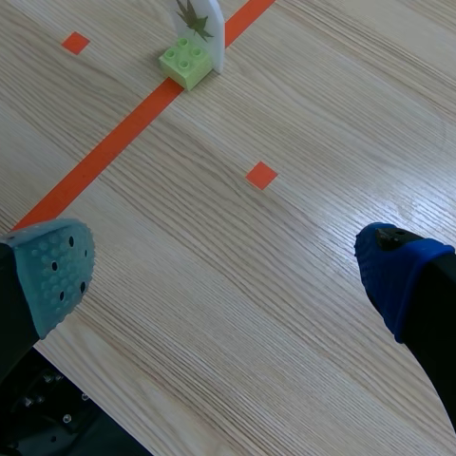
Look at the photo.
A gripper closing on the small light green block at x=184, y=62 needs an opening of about 4 cm.
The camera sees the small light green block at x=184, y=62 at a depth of 32 cm.
